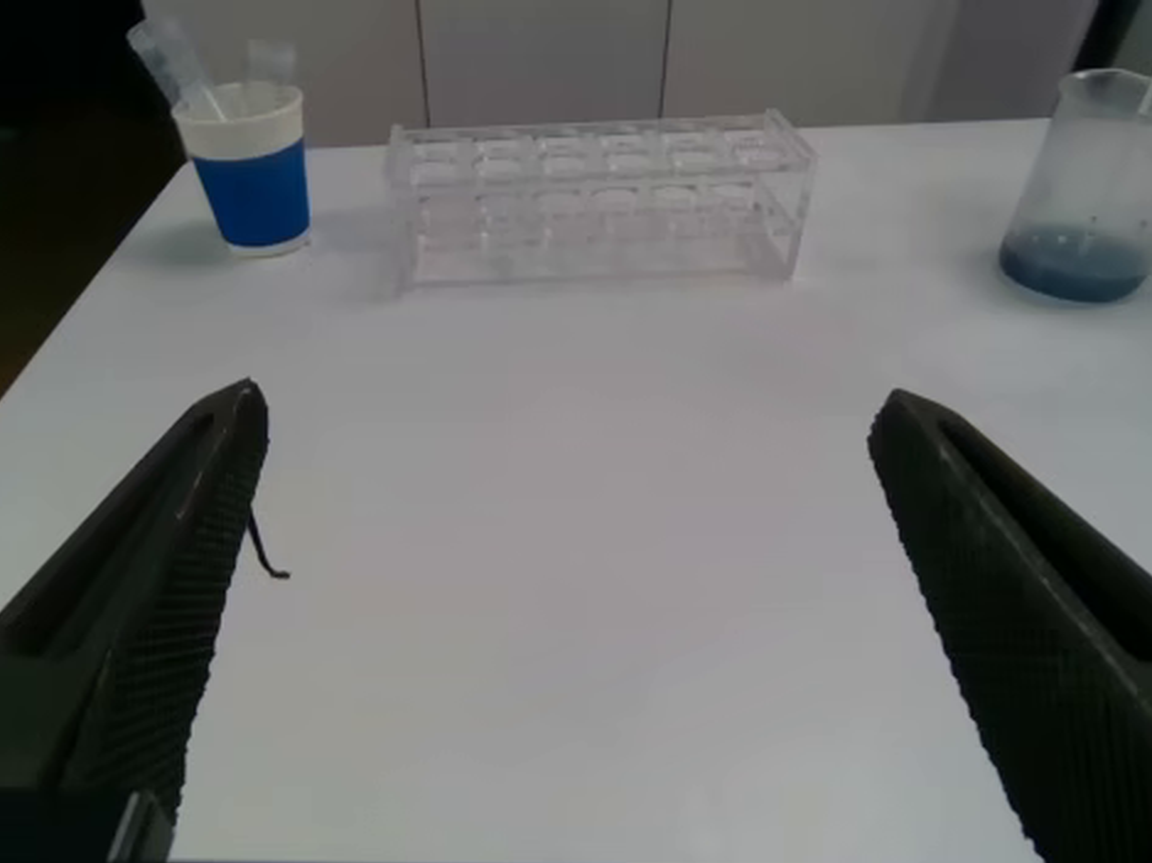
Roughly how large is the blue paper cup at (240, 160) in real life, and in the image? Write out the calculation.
Physical size ≈ 10.5 cm
Edge pixels: (235, 84), (247, 253)
Size in the image = sqrt((247 - 235)^2 + (253 - 84)^2) = 169 px
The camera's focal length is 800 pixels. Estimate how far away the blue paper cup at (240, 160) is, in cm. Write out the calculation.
Distance from the camera = focal length * physical size / size in the image = 800 * 10.5 / 169 = 49.7 cm
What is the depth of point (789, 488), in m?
0.34
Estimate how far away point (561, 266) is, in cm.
47.6
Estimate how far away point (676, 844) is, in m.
0.23
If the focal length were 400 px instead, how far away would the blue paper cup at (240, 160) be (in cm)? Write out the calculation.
Distance from the camera = focal length * physical size / size in the image = 400 * 10.5 / 169 = 24.9 cm
